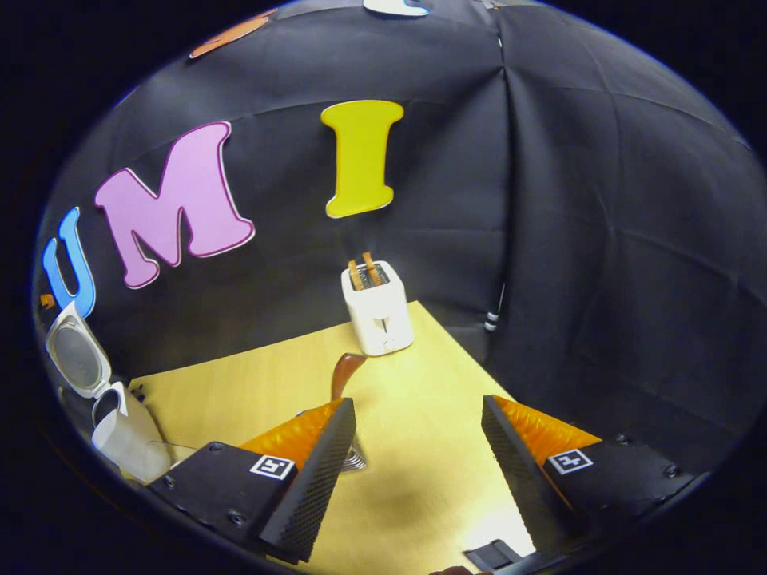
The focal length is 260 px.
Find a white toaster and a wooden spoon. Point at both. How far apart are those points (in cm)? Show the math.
White toaster: pixel (378, 314), depth ≈ 52.0 cm
Wooden spoon: pixel (345, 372), depth ≈ 30.7 cm
Gap across the image ≈ 7.0 cm
Depth gap = 52.0 − 30.7 = 21.3 cm
Total distance = √(gap across the image² + depth gap²) = √(7.0² + 21.3²) = 22.4 cm
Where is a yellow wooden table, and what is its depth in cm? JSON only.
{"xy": [422, 480], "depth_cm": 29.1}
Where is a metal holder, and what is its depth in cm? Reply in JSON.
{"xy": [354, 459], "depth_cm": 28.9}
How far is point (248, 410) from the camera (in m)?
0.43
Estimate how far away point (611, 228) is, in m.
0.40
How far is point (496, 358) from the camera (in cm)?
81.0
